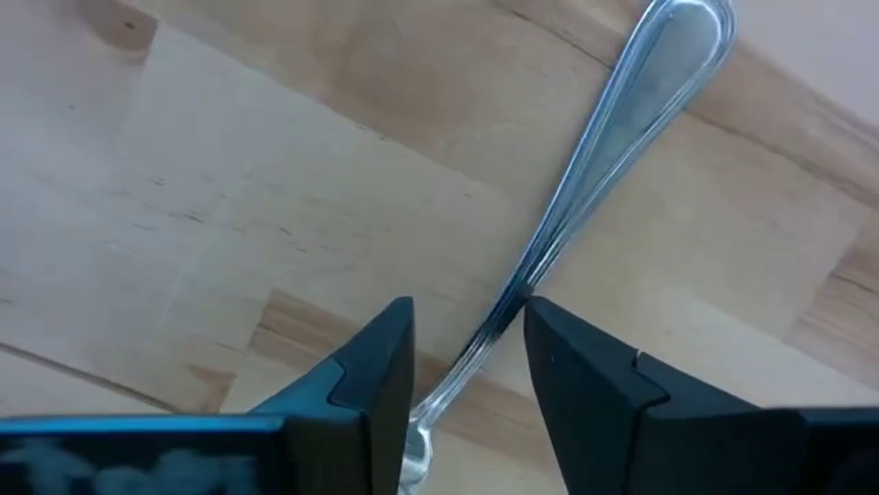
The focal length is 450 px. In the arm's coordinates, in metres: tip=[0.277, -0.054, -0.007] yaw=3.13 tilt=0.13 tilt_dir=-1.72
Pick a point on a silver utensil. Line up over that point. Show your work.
Silver utensil: pixel (679, 46)
Going straight down, the gripper lands at: (478, 313)
Error right in the picture ≈ 0.043 m
Error up in the picture ≈ 0.065 m
Picture right, in the arm's axes = (cos(yaw), sin(yaw)) = (cos(3.13), sin(3.13)) = (-1.000, 0.012)
Picture up, in the arm's axes = (-sin(yaw), cos(yaw)) = (-0.012, -1.000)
Move = error right × picture right + error up × picture up = 0.043 × (-1.000, 0.012) + 0.065 × (-0.012, -1.000) = (-0.044, -0.064) m
Target = tip + move = (0.277, -0.054) + (-0.044, -0.064) = (0.233, -0.118) m
Length of the move = √((-0.044)² + (-0.064)²) = 0.078 m
Lined up to begin with (within 0.02 m)? 0.078 ≥ 0.02, so no
